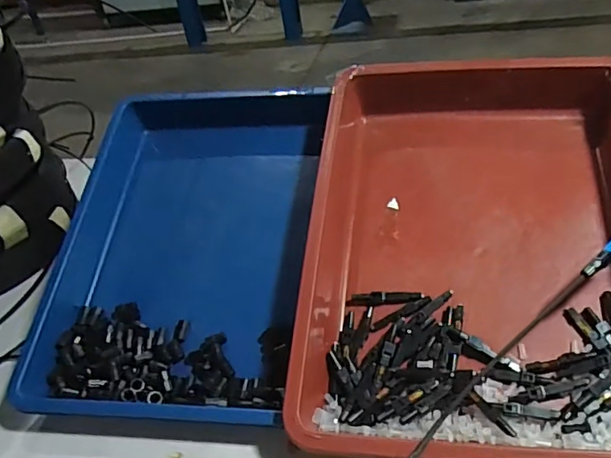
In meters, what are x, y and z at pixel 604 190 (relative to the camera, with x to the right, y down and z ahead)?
(0.258, -0.033, 0.436)

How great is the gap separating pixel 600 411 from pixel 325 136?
11.98 inches

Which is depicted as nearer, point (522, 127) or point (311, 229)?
point (311, 229)

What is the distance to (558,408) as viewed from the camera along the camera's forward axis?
0.348 meters

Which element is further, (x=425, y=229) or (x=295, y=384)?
(x=425, y=229)

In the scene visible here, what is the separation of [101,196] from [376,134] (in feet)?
0.875

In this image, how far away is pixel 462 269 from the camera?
1.415 feet

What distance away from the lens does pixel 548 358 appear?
0.374m

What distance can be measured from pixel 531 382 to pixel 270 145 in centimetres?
32.8

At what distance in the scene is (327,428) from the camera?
0.363m

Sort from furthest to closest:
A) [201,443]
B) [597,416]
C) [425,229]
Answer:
[425,229] → [201,443] → [597,416]

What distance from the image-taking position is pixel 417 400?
0.365 metres

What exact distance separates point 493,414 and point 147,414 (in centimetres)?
25.6

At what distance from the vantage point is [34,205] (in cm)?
59.9

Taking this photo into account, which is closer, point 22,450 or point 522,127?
point 22,450

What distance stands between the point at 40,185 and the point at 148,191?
149 millimetres

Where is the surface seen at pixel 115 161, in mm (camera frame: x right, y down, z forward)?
(-181, -64, 542)

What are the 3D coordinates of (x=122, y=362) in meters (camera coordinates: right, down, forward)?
(-0.144, 0.108, 0.440)

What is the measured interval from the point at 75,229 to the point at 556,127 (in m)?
0.451

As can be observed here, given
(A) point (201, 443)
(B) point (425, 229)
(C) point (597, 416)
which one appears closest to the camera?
(C) point (597, 416)

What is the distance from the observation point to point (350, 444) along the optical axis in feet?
1.127

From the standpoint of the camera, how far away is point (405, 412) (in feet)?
1.181

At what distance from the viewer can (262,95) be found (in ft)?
1.783
